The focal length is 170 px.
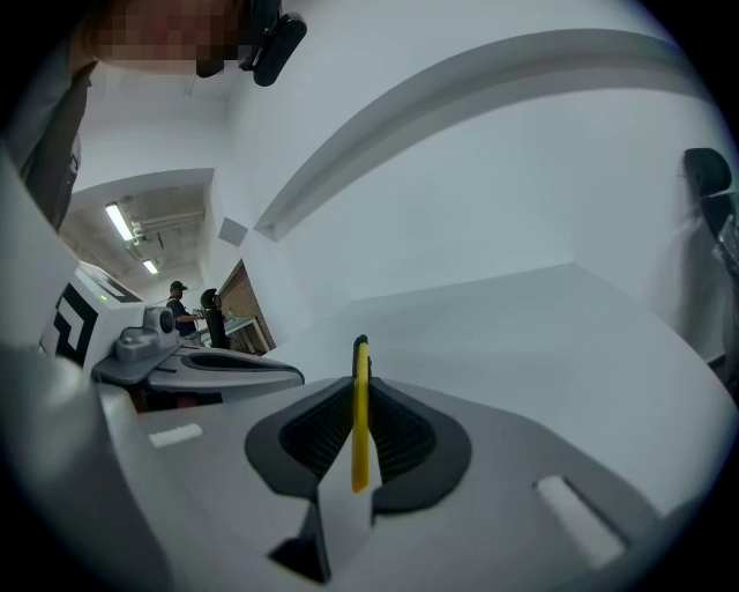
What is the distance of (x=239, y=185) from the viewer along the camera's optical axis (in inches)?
42.53

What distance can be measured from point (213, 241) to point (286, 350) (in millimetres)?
3036

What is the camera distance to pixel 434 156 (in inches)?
20.62

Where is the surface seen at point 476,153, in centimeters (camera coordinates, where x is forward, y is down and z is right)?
(44.3, -48.0, 36.7)

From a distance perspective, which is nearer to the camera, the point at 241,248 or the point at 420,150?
the point at 420,150

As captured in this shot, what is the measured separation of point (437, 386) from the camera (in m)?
0.240

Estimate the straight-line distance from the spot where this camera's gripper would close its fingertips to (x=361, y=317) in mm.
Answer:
568

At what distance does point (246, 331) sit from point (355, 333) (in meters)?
3.560

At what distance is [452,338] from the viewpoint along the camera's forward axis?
34.1 centimetres

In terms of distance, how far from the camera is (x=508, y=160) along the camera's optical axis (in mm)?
394

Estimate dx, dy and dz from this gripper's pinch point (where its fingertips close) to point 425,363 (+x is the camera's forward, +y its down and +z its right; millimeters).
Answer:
(194, 75, 112)

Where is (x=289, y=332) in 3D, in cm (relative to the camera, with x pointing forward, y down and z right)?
(131.6, 31.0, -63.8)

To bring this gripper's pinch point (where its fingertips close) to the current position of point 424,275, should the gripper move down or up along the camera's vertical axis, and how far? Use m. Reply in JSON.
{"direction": "up", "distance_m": 0.130}

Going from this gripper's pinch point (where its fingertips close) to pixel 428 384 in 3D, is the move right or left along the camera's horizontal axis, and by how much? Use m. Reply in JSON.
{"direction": "right", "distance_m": 0.102}

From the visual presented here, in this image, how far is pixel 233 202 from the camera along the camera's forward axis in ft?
3.469

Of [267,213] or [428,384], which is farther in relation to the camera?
[267,213]

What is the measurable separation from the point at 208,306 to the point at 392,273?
1.588 metres

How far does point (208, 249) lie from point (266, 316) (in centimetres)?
269.7

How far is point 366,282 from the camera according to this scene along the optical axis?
906 mm

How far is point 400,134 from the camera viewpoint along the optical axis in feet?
1.813

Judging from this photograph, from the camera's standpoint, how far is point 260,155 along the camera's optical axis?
850mm

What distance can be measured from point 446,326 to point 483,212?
433 millimetres

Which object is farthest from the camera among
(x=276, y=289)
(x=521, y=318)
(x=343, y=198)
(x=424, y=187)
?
(x=276, y=289)

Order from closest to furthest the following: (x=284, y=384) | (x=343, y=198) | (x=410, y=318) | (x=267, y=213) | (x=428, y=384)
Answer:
1. (x=284, y=384)
2. (x=428, y=384)
3. (x=410, y=318)
4. (x=343, y=198)
5. (x=267, y=213)

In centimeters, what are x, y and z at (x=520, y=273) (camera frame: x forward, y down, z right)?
(49.2, -7.1, 52.5)

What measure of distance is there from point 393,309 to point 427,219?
374 mm

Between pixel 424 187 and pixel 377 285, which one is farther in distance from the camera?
pixel 377 285
